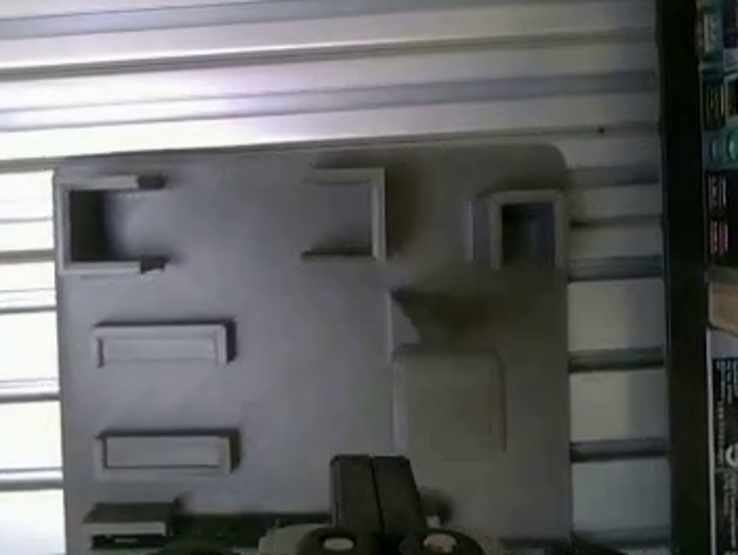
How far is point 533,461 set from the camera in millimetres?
364

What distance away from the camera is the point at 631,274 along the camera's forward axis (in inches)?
14.33

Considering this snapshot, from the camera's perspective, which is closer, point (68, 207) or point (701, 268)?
point (68, 207)

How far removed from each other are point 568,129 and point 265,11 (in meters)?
0.140

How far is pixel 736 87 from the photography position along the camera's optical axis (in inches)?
12.15

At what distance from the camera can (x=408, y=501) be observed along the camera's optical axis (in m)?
0.133

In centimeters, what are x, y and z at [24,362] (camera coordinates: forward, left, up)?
(35.7, 15.2, -3.8)

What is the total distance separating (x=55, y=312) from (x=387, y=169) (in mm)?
156

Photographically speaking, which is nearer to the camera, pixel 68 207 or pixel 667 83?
pixel 68 207

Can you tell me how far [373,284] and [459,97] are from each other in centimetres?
8.8

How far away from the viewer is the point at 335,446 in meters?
0.358

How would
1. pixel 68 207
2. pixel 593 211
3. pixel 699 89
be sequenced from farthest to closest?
1. pixel 593 211
2. pixel 699 89
3. pixel 68 207

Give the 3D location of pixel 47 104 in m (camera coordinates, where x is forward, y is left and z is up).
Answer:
(0.349, 0.141, 0.076)

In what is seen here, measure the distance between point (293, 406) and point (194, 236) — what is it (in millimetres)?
84

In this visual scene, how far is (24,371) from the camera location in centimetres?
35.7

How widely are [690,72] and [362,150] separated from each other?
135 millimetres

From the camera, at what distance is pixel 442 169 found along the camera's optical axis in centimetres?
35.1

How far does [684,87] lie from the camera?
337mm

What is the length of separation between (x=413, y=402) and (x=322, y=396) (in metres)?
0.141

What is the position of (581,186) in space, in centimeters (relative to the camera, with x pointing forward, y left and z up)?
(36.0, -9.0, 4.0)

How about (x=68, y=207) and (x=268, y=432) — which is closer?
(x=68, y=207)

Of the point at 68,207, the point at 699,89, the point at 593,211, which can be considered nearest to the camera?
the point at 68,207

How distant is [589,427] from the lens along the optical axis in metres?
0.369
